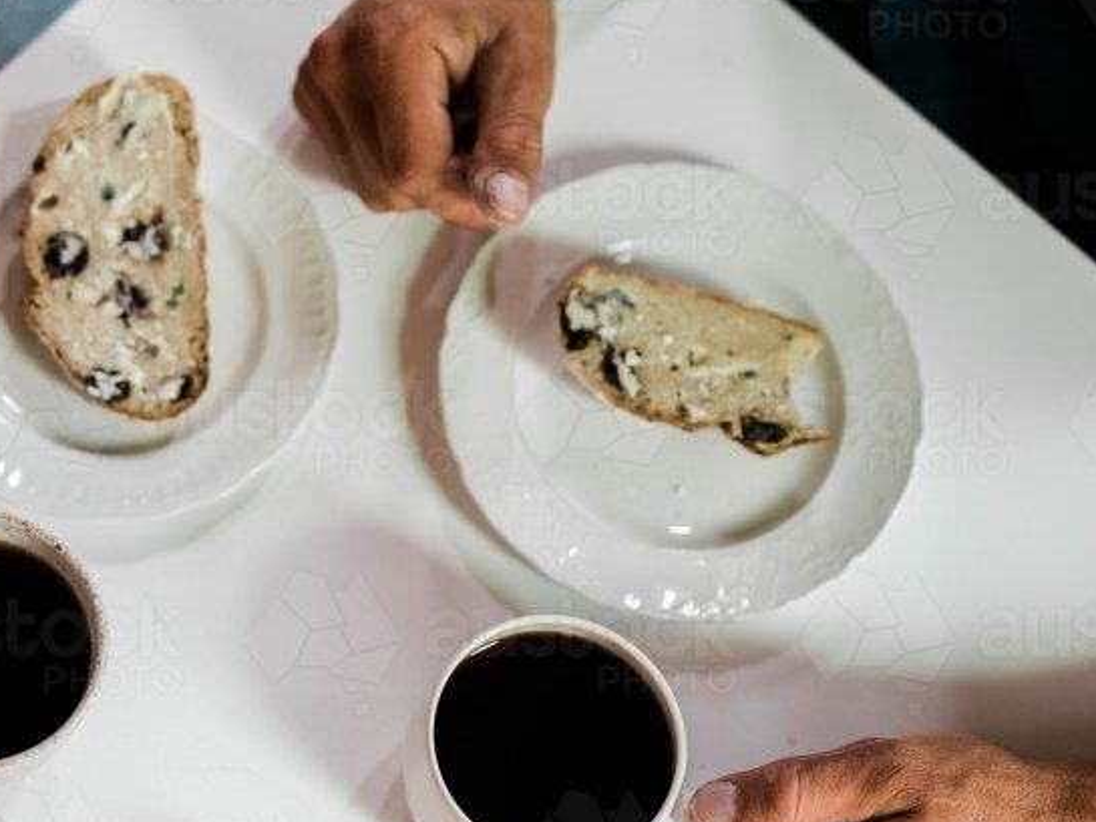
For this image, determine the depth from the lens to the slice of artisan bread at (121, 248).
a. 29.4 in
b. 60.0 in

a.

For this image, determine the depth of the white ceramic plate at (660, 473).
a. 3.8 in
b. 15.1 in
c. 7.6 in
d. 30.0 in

d.

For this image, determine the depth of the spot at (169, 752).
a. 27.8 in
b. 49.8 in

a.

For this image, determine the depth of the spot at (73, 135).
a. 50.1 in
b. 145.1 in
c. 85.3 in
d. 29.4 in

d.

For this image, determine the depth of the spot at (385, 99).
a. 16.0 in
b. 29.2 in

b.

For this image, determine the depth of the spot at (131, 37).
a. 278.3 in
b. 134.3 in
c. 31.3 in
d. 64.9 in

c.

